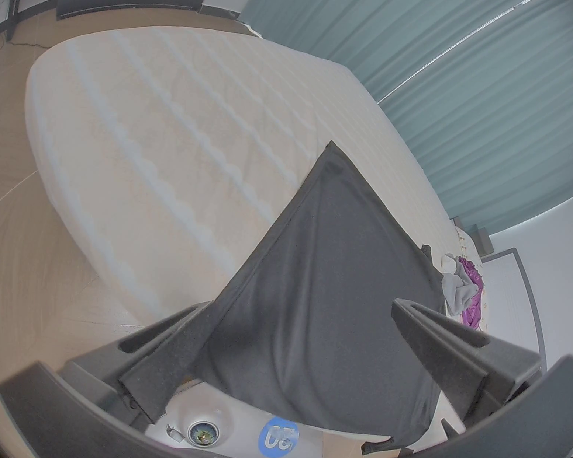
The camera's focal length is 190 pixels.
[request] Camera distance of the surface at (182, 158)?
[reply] 7.3 inches, roughly.
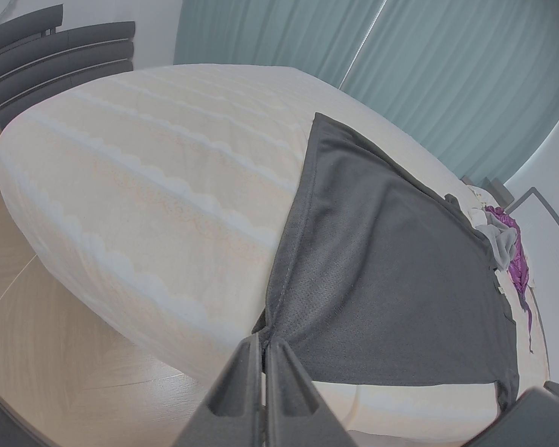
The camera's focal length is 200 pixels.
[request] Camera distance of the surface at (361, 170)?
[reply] 11.2 inches, roughly.
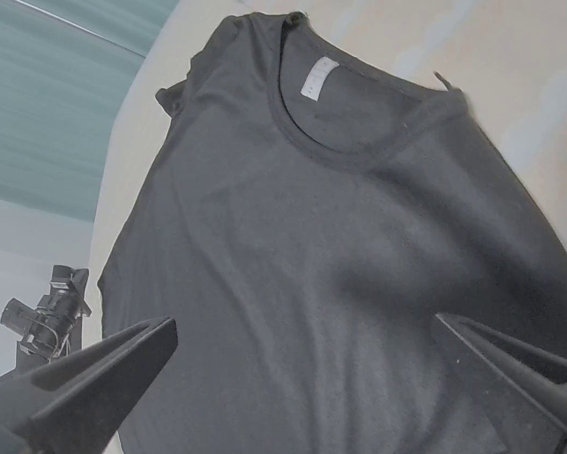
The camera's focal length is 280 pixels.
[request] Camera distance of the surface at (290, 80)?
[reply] 7.9 inches, roughly.
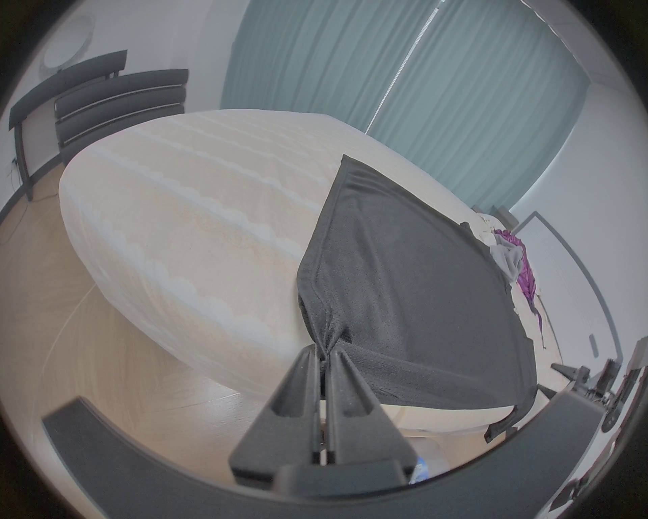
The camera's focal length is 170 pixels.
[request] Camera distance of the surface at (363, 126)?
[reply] 51.3 inches, roughly.
